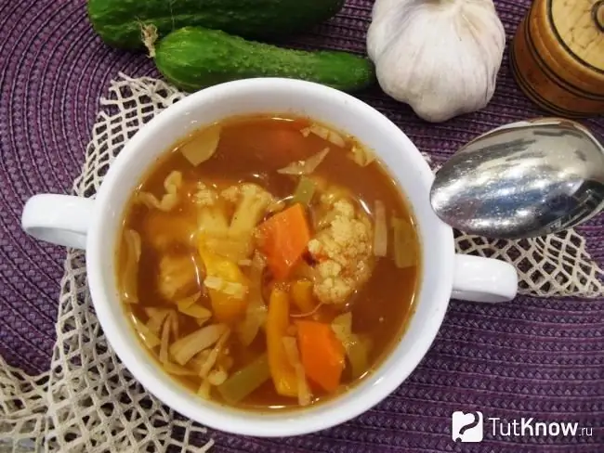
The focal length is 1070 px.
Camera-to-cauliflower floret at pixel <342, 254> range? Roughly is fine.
0.37 m
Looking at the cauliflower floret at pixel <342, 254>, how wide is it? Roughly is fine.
0.02 m
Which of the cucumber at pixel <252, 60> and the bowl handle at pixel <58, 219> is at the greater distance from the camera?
The cucumber
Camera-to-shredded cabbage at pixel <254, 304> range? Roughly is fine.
0.36 m
